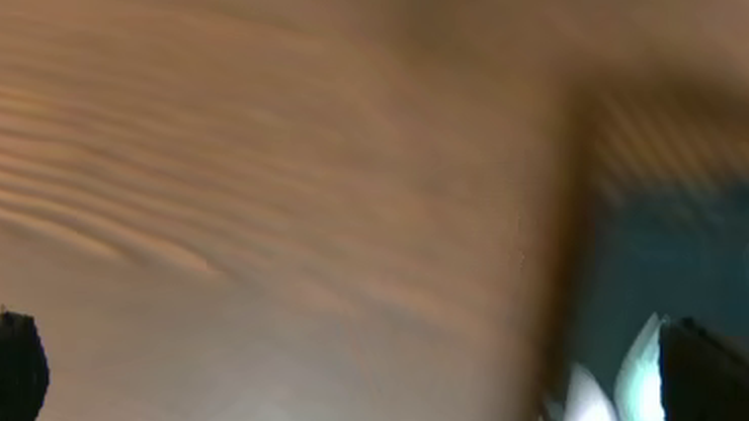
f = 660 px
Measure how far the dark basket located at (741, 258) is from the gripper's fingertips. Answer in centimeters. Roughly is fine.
31 centimeters
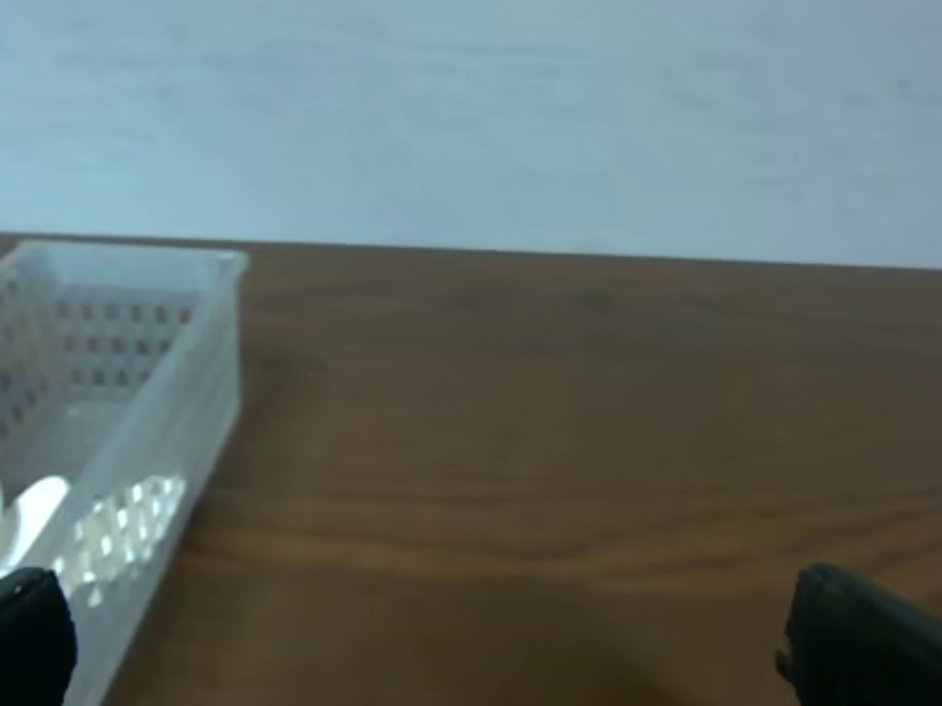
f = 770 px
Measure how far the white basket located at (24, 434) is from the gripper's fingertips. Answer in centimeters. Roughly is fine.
37 centimeters
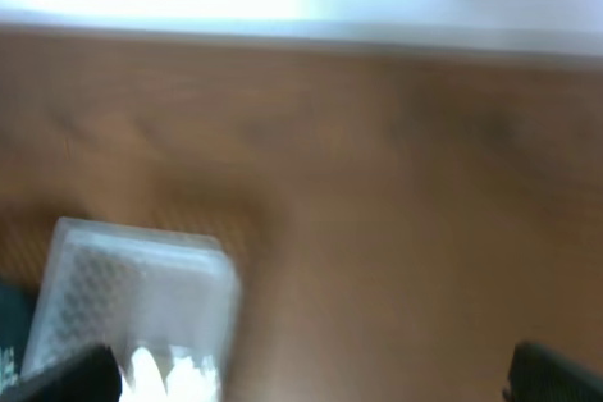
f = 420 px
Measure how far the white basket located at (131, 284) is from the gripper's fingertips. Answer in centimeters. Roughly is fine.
33 centimeters
